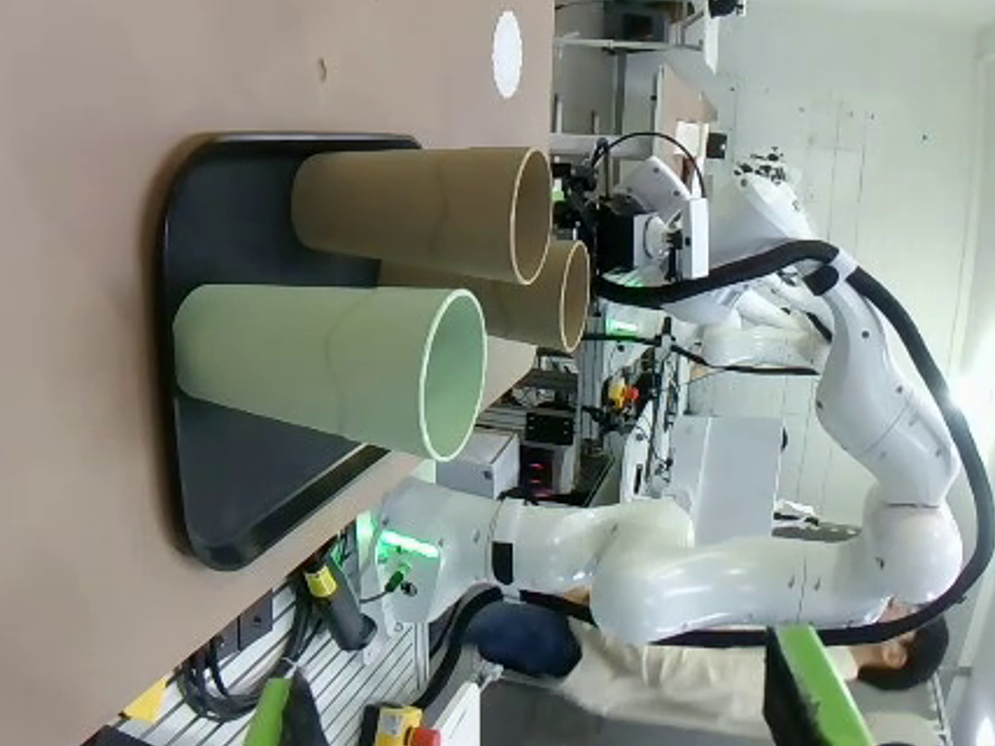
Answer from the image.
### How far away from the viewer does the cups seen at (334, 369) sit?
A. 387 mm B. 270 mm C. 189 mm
A

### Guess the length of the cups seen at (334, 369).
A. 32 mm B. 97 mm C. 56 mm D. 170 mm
D

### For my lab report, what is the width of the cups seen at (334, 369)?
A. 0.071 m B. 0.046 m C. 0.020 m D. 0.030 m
A

